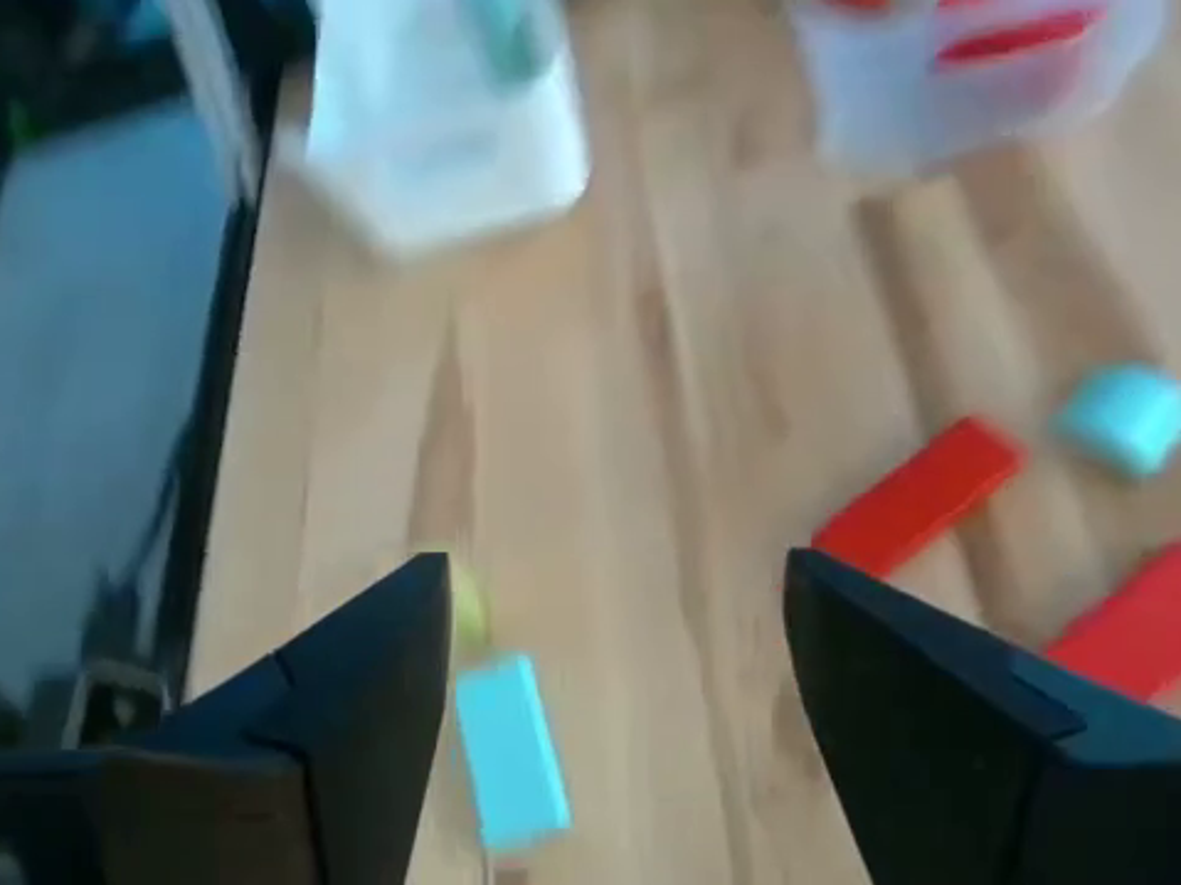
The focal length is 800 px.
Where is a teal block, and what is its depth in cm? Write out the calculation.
Position in the image: (514, 755)
Opposite edges: (466, 761), (553, 743)
Size in the image = sqrt((553 - 466)**2 + (761 - 743)**2) = 89 px
Actual size ~ 3.1 cm
Distance from the camera = focal length * actual size / size in the image = 800 * 3.1 / 89 = 27.9 cm
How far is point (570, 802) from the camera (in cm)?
27.7
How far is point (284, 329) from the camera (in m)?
0.421
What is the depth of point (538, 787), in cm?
26.7
